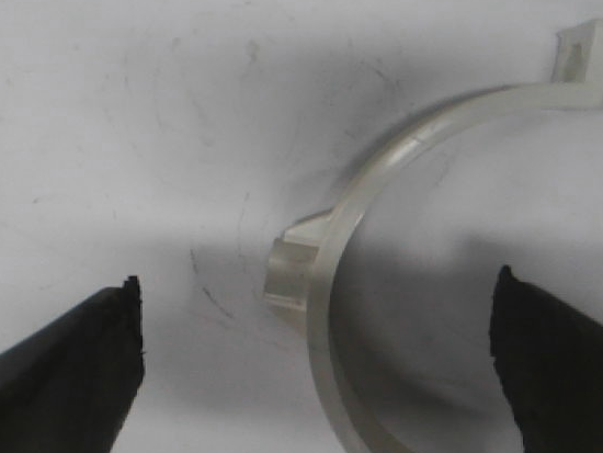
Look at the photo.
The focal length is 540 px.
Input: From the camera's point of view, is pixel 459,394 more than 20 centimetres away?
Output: No
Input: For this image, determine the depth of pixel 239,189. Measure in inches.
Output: 5.9 inches
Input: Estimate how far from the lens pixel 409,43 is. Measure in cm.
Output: 14.2 centimetres
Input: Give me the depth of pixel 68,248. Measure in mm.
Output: 155 millimetres
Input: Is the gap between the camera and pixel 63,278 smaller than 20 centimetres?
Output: Yes
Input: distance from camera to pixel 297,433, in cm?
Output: 16.1 centimetres
